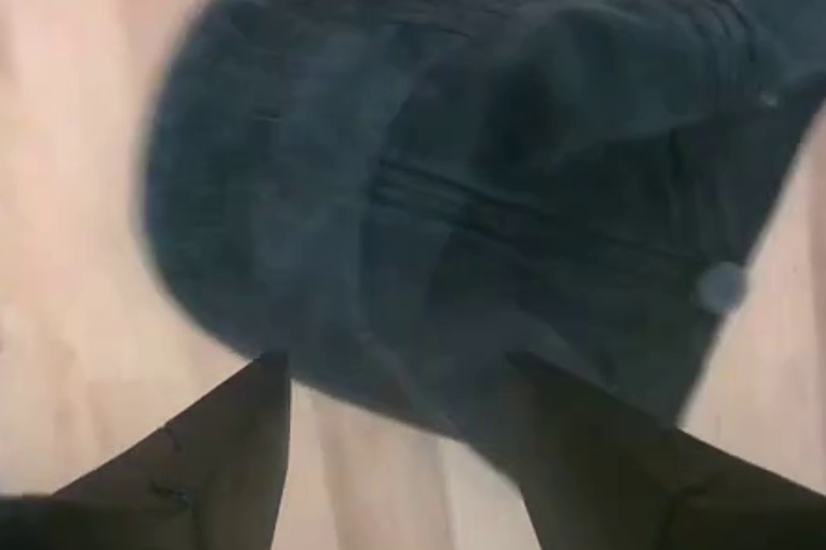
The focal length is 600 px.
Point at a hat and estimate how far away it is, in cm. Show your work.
Location: (475, 132)
Edges: (145, 188), (782, 185)
Apparent span = √((782 - 145)² + (188 - 185)²) = 637 px
Physical span ≈ 21.3 cm
Depth = focal length · physical span / apparent span = 600 · 21.3 / 637 = 20.1 cm
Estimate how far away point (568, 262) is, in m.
0.19
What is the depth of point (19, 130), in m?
0.23
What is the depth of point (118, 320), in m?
0.23
